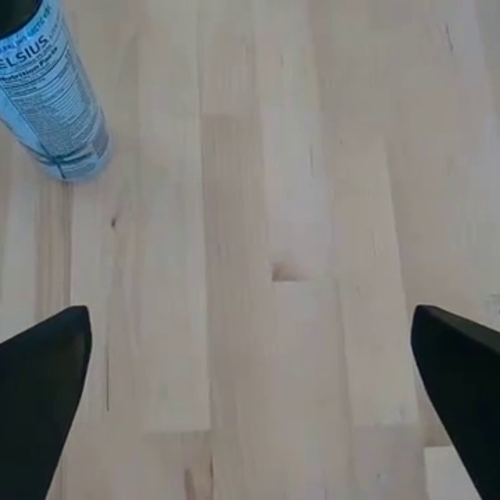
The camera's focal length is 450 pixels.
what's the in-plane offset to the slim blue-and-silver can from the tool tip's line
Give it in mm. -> Left by 94 millimetres; up by 58 millimetres
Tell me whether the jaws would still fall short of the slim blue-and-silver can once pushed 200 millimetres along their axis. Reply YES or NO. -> NO
